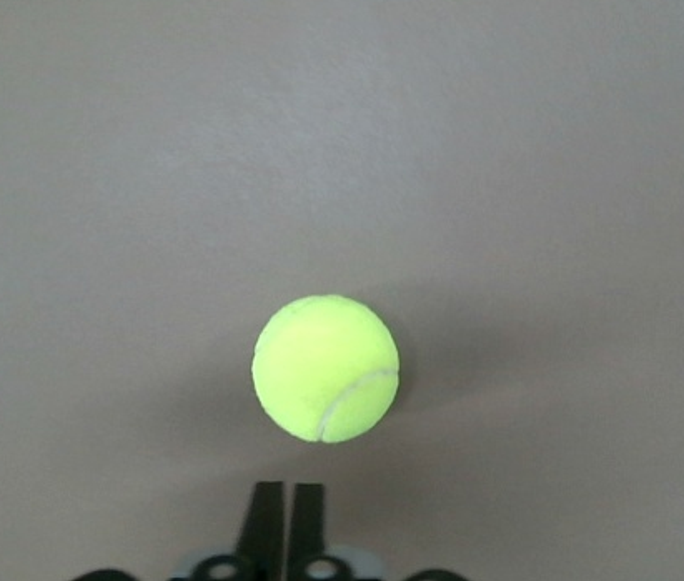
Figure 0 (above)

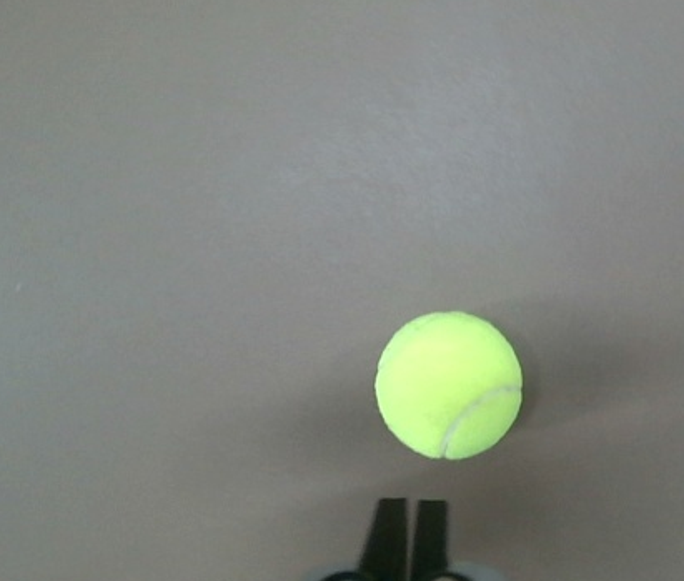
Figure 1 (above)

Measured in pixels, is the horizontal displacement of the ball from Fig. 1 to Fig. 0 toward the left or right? left
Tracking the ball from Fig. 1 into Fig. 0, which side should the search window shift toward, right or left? left
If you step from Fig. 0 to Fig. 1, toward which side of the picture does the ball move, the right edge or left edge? right edge
